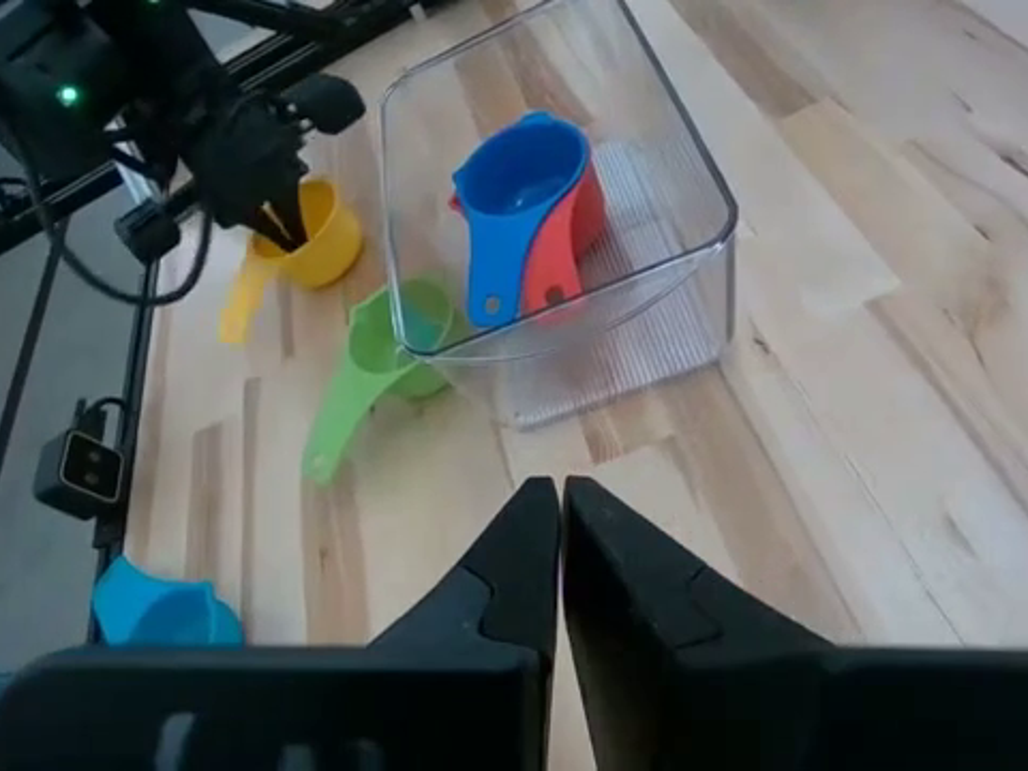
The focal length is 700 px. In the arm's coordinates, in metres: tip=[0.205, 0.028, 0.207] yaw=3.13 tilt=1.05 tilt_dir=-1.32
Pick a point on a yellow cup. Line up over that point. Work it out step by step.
Yellow cup: pixel (322, 260)
Spot straight below the gripper: (752, 735)
Error right in the picture ≈ -0.229 m
Error up in the picture ≈ 0.325 m
Picture right, in the arm's axes = (cos(yaw), sin(yaw)) = (cos(3.13), sin(3.13)) = (-1.000, 0.012)
Picture up, in the arm's axes = (-sin(yaw), cos(yaw)) = (-0.012, -1.000)
Move = error right × picture right + error up × picture up = -0.229 × (-1.000, 0.012) + 0.325 × (-0.012, -1.000) = (0.225, -0.328) m
Goal = tip + move = (0.205, 0.028) + (0.225, -0.328) = (0.430, -0.300) m
Length of the move = √(0.225² + (-0.328)²) = 0.398 m
Lined up already (within 0.02 m)? 0.398 ≥ 0.02, so no
